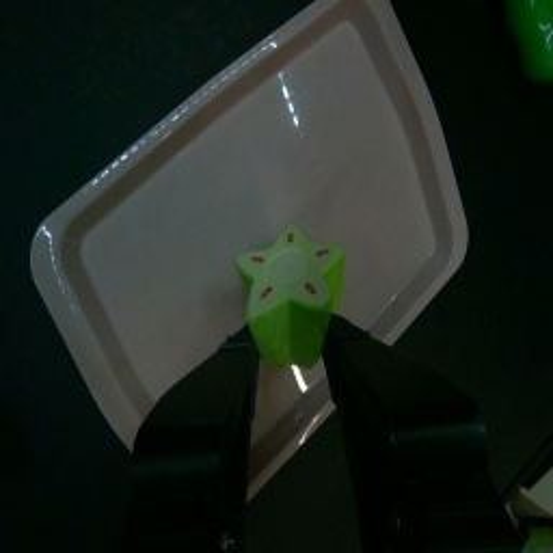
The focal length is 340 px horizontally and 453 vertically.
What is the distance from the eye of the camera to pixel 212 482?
0.228ft

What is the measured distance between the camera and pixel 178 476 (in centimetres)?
6.9

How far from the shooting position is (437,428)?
72mm

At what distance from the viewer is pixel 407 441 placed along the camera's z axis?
2.80 inches

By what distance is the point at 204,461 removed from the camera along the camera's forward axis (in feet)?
0.229

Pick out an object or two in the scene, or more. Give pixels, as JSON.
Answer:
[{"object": "starfruit", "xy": [288, 288]}, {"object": "plate", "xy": [173, 206]}]
